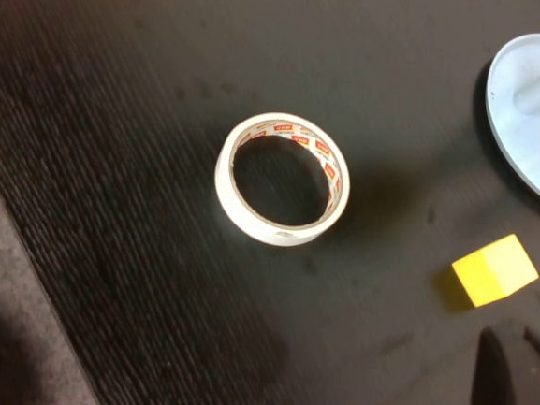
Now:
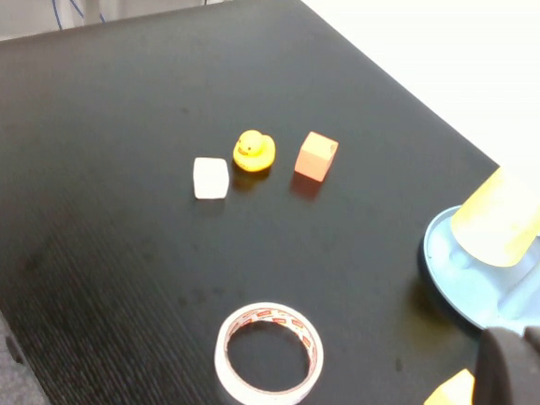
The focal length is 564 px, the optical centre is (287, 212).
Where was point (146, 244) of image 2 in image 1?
[139, 7]
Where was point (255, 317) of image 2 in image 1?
[270, 130]
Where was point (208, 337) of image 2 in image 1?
[209, 144]
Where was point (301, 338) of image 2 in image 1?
[324, 165]
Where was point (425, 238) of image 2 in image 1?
[491, 67]
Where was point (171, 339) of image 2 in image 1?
[163, 138]
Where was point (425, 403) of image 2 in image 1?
[454, 264]
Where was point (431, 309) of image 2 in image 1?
[481, 156]
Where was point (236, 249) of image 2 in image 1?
[257, 37]
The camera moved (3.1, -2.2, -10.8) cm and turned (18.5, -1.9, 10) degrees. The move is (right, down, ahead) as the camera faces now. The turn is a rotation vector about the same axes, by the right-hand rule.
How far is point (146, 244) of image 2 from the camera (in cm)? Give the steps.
In image 1: (139, 7)
Lens distortion: small
Corrected for the turn = (139, 7) rotated by (-18.5, 1.9, -10) degrees = (150, 222)
Shift in y = 222 - 244 = -22 px
Pixels from centre = 222 - 212 = 10 px
Depth = (focal length * move down - pixels from centre * move ahead) / shift = (564 * (-2.2) - 10 * (-10.8)) / (-22) = (-1240.8 - (-108)) / (-22) = -1132.8 / (-22) = 51.5 cm
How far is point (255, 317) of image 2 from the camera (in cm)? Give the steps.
In image 1: (270, 130)
Lens distortion: small
Corrected for the turn = (270, 130) rotated by (-18.5, 1.9, -10) degrees = (291, 315)
Shift in x = 291 - 255 = 36 px
Pixels from centre = 291 - 287 = 4 px
Depth = (focal length * move right - pixels from centre * move ahead) / shift = (564 * 3.1 - 4 * (-10.8)) / 36 = (1748.4 - (-43.2)) / 36 = 1791.6 / 36 = 49.8 cm
